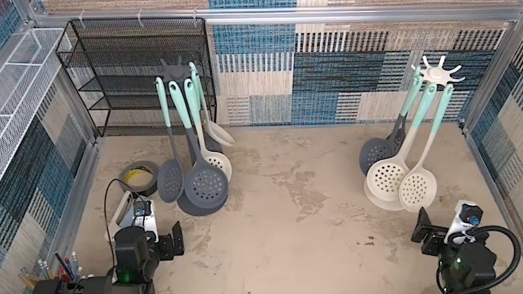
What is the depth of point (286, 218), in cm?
102.6
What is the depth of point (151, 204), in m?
0.843
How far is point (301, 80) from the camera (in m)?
1.139
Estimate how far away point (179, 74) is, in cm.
76.4
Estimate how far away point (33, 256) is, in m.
0.958
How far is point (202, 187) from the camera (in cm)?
92.0
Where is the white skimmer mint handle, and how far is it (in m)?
(220, 134), 1.065 m
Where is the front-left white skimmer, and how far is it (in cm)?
(216, 163), 95.5 cm
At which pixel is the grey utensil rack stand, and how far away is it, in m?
(177, 73), 0.762 m
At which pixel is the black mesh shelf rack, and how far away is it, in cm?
(115, 62), 108.2 cm
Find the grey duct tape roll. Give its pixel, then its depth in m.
(146, 192), 1.069 m
